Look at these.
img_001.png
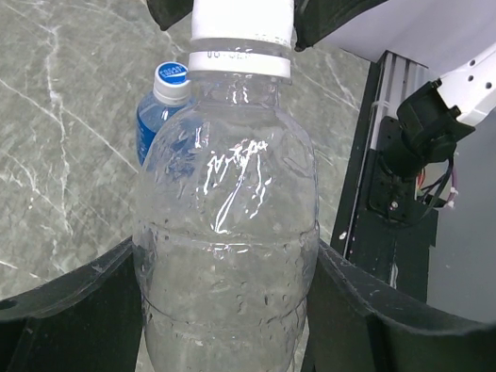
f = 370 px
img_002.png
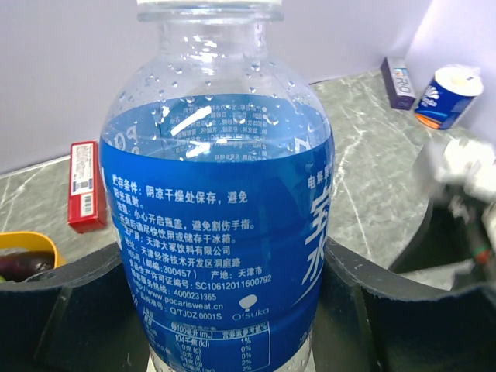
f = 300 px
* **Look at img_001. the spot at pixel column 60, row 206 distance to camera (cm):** 43.8
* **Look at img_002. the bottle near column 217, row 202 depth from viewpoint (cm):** 6.1
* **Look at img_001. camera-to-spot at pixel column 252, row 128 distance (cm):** 10.9
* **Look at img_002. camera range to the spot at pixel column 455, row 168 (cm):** 18.5
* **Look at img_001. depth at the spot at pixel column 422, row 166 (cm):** 54.5
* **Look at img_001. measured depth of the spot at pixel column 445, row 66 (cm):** 74.4
